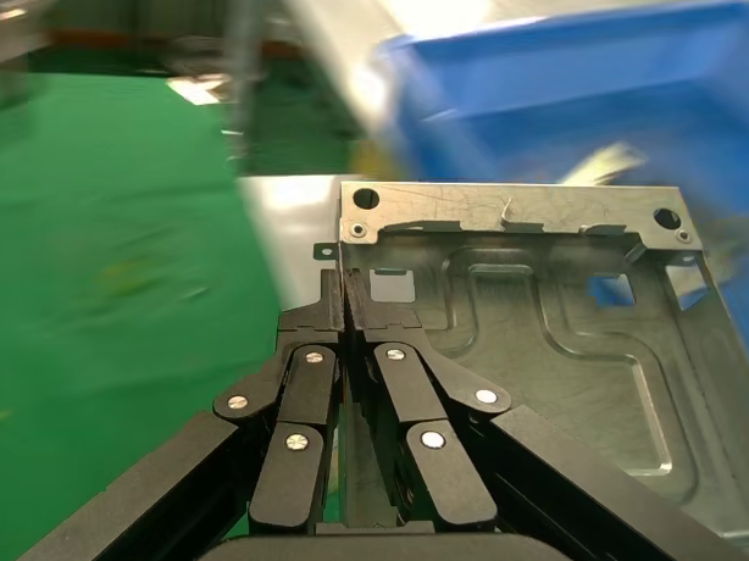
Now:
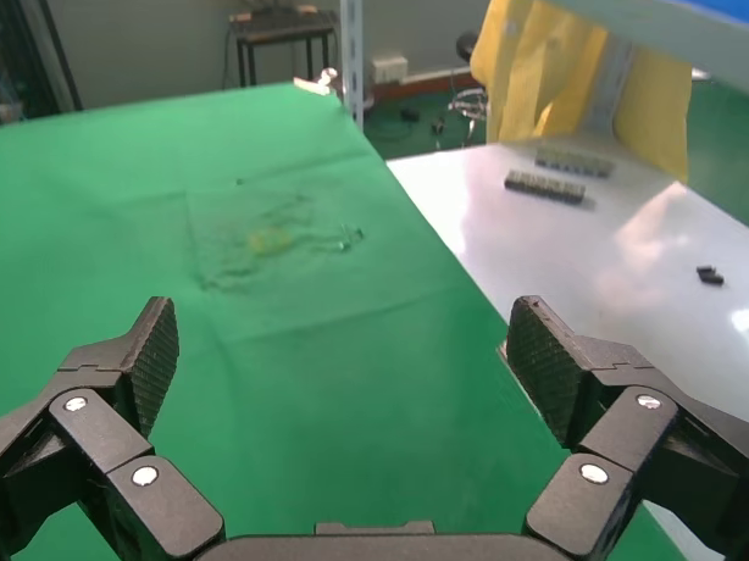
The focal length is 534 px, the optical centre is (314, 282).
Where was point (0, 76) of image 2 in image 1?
out of view
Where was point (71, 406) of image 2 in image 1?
on the gripper
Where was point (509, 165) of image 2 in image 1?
hidden
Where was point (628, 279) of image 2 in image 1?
hidden
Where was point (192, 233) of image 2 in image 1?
[46, 259]
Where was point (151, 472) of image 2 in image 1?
on the gripper
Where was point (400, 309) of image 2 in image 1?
[240, 367]
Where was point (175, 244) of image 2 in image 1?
[26, 270]
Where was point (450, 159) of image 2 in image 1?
[317, 185]
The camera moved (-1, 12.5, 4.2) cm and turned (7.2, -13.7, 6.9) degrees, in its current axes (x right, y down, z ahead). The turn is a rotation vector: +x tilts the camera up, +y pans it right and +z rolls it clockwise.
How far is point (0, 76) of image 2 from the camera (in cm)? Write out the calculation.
In image 1: out of view, so can't triangulate
Estimated depth ≈ 173.5 cm
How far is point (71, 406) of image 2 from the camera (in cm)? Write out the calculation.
In image 1: it moves with the camera, so can't triangulate
Estimated depth ≈ 9.9 cm
